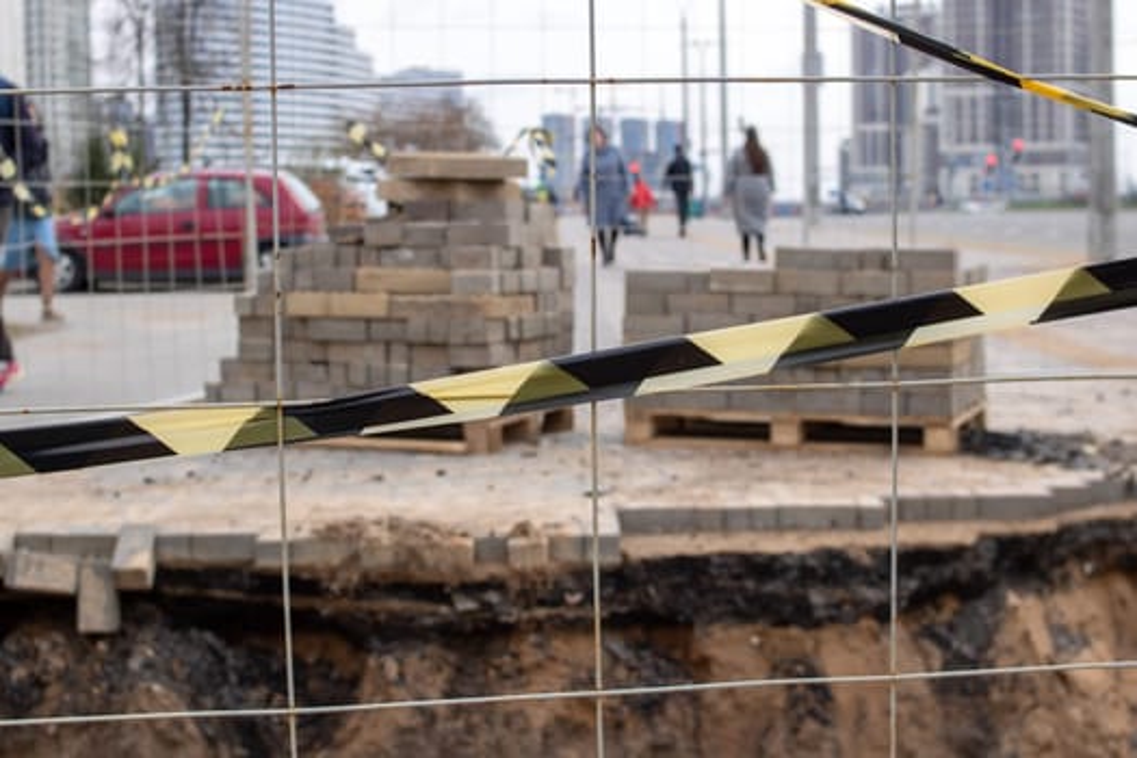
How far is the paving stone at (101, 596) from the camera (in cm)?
697.3
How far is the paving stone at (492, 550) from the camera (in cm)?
714.5
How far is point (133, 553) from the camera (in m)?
7.00
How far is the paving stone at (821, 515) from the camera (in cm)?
734.4
